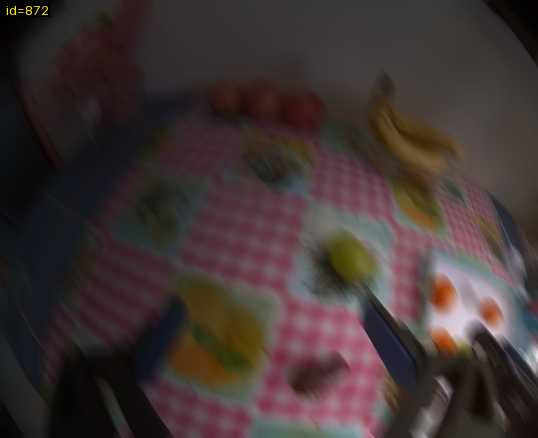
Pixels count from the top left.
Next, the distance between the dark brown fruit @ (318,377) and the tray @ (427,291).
approximately 16.0cm
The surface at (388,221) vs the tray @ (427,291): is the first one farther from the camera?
yes
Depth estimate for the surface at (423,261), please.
approximately 21.8cm
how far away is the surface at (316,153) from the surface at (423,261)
approximately 22.7cm
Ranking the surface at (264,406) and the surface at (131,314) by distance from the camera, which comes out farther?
the surface at (131,314)
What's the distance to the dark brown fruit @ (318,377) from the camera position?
approximately 13.3cm
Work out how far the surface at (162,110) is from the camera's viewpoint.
approximately 40.3cm
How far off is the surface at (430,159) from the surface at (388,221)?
approximately 14.0cm
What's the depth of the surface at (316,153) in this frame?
approximately 32.0cm
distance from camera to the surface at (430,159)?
approximately 25.4cm
